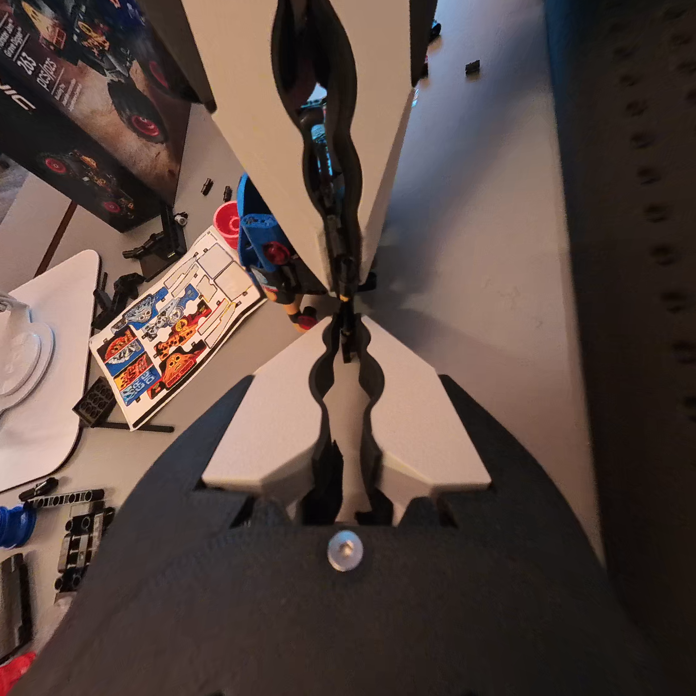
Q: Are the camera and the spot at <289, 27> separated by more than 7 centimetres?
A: yep
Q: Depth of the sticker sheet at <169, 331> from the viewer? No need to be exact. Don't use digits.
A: twenty-three centimetres
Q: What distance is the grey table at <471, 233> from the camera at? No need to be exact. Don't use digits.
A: eighteen centimetres
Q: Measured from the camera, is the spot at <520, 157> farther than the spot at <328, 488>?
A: yep
